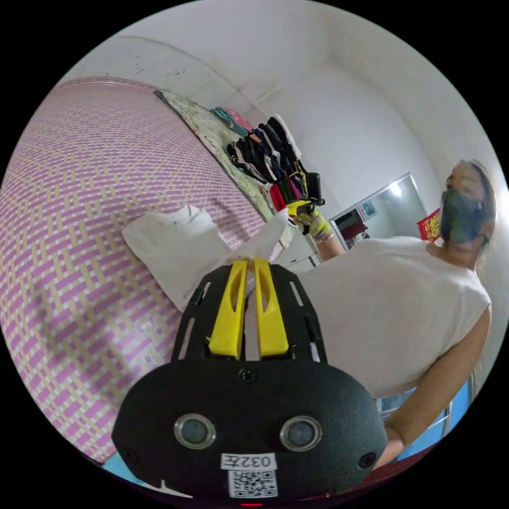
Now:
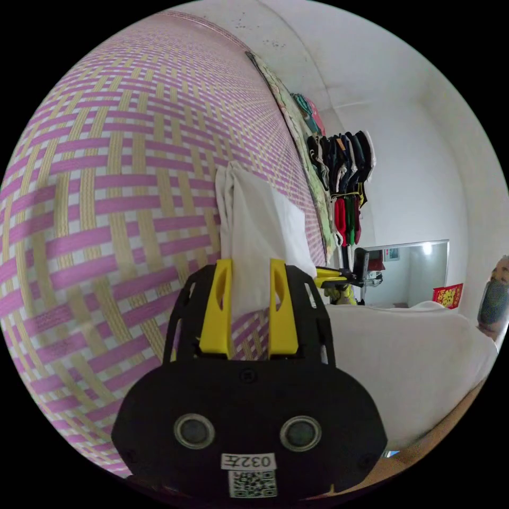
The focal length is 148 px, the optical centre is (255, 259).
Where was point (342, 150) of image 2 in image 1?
[258, 142]
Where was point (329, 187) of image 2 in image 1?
[266, 180]
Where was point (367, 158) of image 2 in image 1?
[282, 138]
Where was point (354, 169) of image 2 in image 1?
[276, 154]
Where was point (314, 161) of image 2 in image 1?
[238, 164]
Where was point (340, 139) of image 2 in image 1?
[253, 134]
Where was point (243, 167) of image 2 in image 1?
[149, 207]
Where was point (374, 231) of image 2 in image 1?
[335, 198]
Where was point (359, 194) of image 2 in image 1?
[298, 172]
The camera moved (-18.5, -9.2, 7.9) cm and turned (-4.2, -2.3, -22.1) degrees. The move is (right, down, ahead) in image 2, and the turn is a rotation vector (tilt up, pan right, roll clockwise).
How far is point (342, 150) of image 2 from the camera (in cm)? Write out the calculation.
Same point in image 1: (258, 142)
Lens distortion: too large to triangulate
Estimated depth ≈ 67.6 cm
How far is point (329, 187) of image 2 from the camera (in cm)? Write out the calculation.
Same point in image 1: (266, 180)
Lens distortion: too large to triangulate
Estimated depth ≈ 100.5 cm
